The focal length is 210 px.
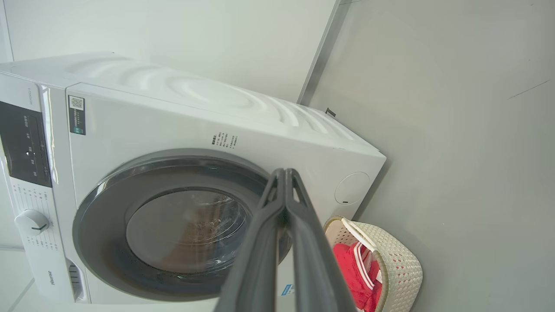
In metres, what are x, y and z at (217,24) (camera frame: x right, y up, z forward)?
(-0.218, 0.536, 0.767)

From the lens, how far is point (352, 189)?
52.0 cm

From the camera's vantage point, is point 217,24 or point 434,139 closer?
point 434,139

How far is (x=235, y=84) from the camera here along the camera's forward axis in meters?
0.887

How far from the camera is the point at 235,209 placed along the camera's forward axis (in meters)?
0.532

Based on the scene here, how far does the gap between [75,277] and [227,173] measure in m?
0.471

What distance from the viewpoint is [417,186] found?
1.610 feet

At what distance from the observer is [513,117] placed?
0.346 meters

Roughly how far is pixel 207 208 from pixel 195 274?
0.727 feet

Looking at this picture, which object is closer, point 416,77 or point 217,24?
point 416,77

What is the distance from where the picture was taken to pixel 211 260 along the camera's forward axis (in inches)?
23.43

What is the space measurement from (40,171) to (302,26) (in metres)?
0.893

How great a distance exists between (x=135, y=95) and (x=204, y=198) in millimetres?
239

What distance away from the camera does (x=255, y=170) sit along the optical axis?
41.5 centimetres

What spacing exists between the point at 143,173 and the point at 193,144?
0.319ft

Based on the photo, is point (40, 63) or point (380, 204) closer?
point (40, 63)

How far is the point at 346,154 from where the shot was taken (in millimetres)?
474

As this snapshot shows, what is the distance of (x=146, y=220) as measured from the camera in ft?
1.480

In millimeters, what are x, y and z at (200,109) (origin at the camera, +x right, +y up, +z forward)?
(-147, 120, 412)

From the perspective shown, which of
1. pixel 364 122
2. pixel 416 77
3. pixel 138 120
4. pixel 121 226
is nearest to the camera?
pixel 138 120

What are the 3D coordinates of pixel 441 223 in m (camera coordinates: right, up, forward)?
(0.333, -0.106, 0.422)

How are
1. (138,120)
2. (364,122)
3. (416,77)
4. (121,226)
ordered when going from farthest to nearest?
(364,122), (416,77), (121,226), (138,120)

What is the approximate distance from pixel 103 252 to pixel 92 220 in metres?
0.098
